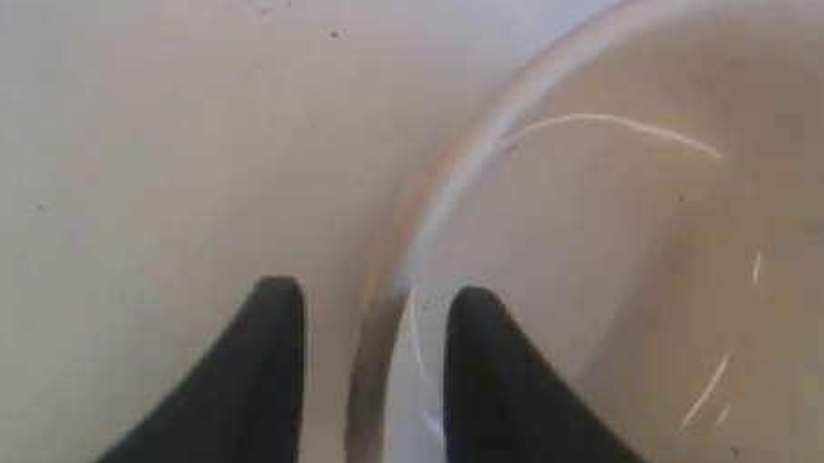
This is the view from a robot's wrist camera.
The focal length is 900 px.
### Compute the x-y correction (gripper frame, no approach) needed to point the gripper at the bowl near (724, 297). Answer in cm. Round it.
You'd move 7 cm to the right and 2 cm down.

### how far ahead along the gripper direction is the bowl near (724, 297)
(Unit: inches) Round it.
Close to 2 in.

